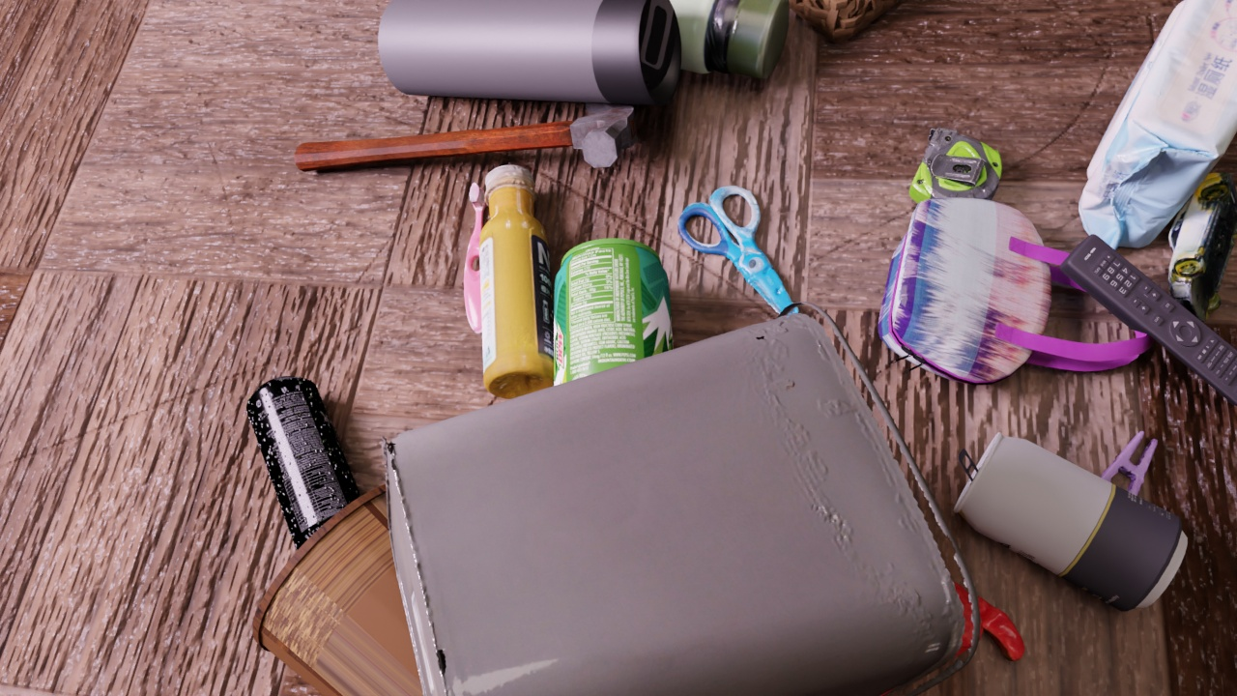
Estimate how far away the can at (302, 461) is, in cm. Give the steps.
Edge pixels: (275, 379), (326, 521)
Physical span across the line of sight: about 10.9 cm
Span in pixels = sqrt((326 - 275)^2 + (521 - 379)^2) = 151 px
Focal length: about 890 px
Depth = focal length * physical span / span in pixels = 890 * 10.9 / 151 = 64.2 cm
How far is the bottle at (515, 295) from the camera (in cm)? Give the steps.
Edge pixels: (511, 164), (519, 396)
Physical span across the line of sight: about 17.6 cm
Span in pixels = sqrt((519 - 511)^2 + (396 - 164)^2) = 232 px
Depth = focal length * physical span / span in pixels = 890 * 17.6 / 232 = 67.5 cm
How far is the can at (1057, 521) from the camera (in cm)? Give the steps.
Edge pixels: (958, 454), (1176, 574)
Physical span across the line of sight: about 15.1 cm
Span in pixels = sqrt((1176 - 958)^2 + (574 - 454)^2) = 249 px
Depth = focal length * physical span / span in pixels = 890 * 15.1 / 249 = 54.0 cm
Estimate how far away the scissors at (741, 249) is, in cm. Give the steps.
Edge pixels: (678, 218), (792, 303)
Physical span across the line of sight: about 10.7 cm
Span in pixels = sqrt((792 - 678)^2 + (303 - 218)^2) = 142 px
Depth = focal length * physical span / span in pixels = 890 * 10.7 / 142 = 67.1 cm
